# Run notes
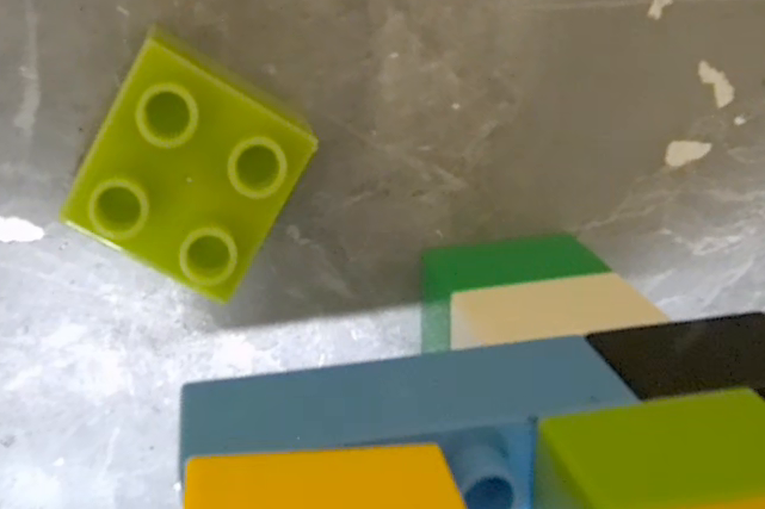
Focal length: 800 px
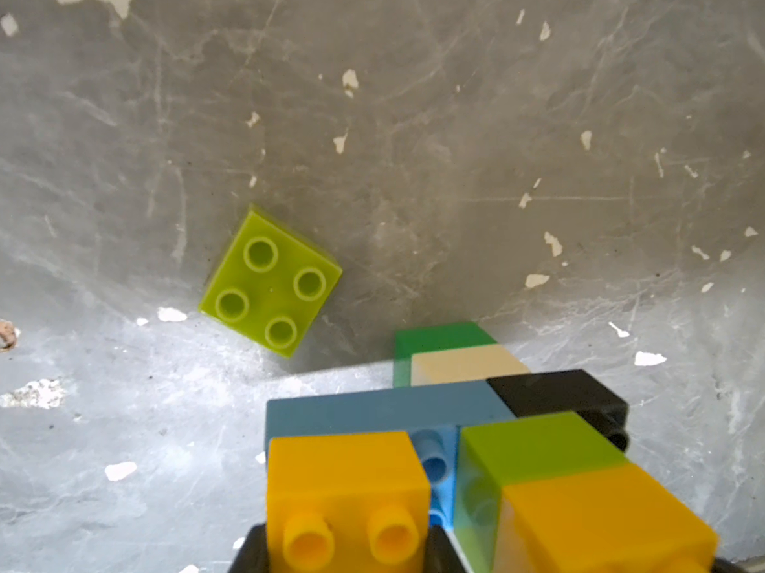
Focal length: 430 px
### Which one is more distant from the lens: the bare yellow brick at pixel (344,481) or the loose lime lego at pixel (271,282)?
loose lime lego

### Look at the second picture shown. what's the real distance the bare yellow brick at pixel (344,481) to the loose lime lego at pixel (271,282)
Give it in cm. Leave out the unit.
6.0

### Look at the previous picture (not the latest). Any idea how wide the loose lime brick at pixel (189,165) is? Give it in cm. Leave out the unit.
3.2

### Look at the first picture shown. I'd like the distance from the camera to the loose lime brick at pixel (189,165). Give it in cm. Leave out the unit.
12.9

